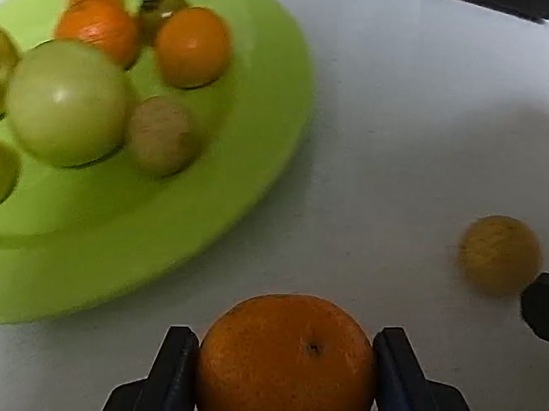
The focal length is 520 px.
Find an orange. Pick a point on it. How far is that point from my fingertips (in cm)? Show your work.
Where the fingertips would meet: pixel (284, 342), depth ≈ 13.1 cm
Orange: pixel (283, 364), depth ≈ 9.9 cm
Forward = object depth − fingertip depth = 9.9 − 13.1 = -3.2 cm
Right of the fingertips ≈ 0.0 cm
Down from the fingertips ≈ -0.4 cm
Straight-line distance = √(forward² + right² + down²) = √((-3.2)² + 0.0² + (-0.4)²) = 3.2 cm
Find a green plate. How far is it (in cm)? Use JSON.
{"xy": [79, 235], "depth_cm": 16.7}
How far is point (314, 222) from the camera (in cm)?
18.1
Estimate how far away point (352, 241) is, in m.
0.176
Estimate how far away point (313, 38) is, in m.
0.248
